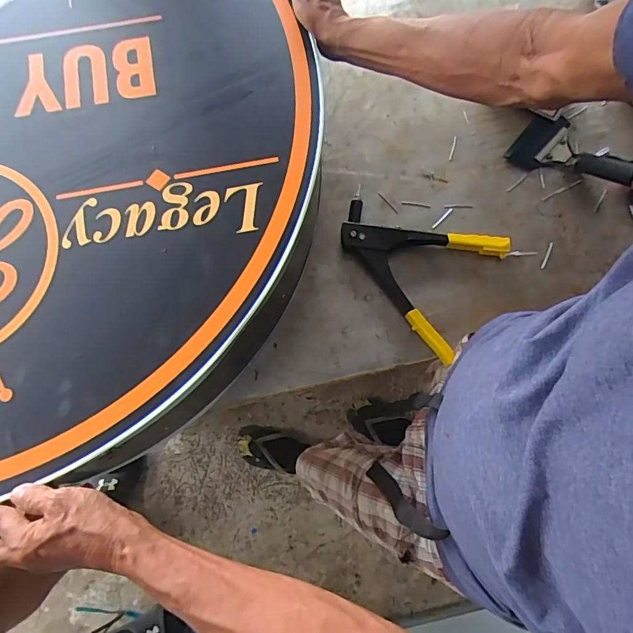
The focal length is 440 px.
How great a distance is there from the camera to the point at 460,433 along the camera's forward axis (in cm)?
37.5

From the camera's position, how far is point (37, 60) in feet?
1.715

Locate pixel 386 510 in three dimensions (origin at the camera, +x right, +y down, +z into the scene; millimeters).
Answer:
(90, 249, 562)

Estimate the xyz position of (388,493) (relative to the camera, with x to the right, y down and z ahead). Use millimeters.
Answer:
(91, 224, 555)

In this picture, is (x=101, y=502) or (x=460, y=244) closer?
(x=101, y=502)

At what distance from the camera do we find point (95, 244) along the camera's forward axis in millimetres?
467

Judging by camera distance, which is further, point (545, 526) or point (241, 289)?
point (241, 289)

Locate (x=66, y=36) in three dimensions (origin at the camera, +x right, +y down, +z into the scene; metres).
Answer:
(-0.303, -0.339, 0.530)

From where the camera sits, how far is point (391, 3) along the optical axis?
755 mm

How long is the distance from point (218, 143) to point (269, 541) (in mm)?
1112

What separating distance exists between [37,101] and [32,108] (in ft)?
0.035

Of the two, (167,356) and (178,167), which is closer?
(167,356)

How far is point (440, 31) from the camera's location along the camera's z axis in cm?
44.4

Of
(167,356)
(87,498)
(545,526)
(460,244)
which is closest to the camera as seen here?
(545,526)

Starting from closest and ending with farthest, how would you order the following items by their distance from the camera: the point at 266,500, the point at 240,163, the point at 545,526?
the point at 545,526
the point at 240,163
the point at 266,500

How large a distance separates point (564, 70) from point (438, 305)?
0.316 meters

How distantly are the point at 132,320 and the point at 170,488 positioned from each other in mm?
966

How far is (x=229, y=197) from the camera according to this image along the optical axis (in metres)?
0.482

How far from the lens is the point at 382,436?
127.8 cm

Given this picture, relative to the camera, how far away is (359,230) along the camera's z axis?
0.615 meters

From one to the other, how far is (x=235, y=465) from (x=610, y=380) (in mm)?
1177

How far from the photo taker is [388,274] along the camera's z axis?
62.1cm

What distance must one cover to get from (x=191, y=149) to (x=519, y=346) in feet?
1.301
